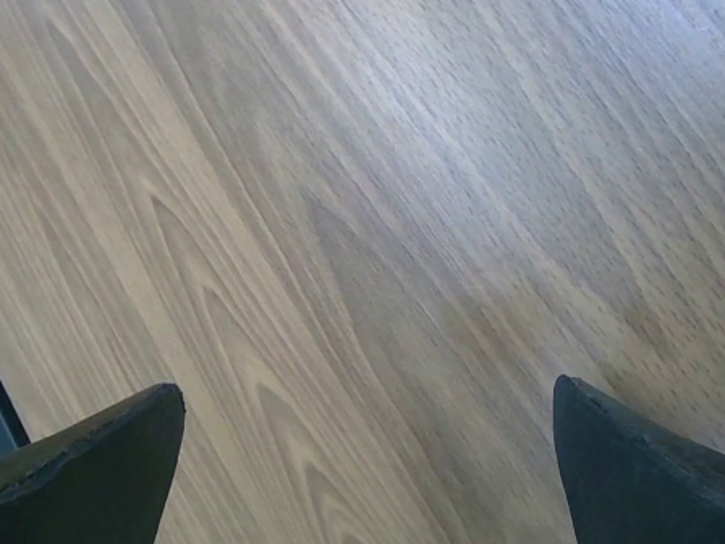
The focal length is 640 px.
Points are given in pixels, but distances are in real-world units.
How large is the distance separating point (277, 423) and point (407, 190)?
0.346 ft

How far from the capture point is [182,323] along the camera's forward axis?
268mm

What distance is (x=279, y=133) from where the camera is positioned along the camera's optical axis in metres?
0.223

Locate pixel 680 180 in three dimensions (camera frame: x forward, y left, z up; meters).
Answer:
(0.153, -0.077, 0.022)

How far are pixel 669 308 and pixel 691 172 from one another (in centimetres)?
3.4

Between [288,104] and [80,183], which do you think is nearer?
[288,104]

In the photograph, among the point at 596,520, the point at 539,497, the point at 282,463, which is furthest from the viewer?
the point at 282,463

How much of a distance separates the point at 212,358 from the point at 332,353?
0.063 metres

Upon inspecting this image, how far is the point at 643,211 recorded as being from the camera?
6.24 inches

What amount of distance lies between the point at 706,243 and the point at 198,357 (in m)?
0.194

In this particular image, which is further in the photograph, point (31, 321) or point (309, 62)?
point (31, 321)

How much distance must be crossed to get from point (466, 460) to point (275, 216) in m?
0.106

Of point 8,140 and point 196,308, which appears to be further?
point 8,140

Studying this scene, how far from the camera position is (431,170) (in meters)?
0.191

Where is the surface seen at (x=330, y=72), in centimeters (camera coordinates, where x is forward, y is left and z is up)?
(20.7, 1.0, 6.3)

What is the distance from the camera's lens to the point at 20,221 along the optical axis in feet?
1.081

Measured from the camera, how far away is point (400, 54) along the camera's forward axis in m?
0.192

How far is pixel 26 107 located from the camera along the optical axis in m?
0.311

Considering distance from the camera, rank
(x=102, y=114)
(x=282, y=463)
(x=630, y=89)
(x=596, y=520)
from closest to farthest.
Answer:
(x=596, y=520) < (x=630, y=89) < (x=282, y=463) < (x=102, y=114)

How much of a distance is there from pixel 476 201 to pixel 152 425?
0.348 ft

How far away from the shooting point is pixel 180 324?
268 mm

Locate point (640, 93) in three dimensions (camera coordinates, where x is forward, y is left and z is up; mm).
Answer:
(156, -68, 44)

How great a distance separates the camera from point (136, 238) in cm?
27.7
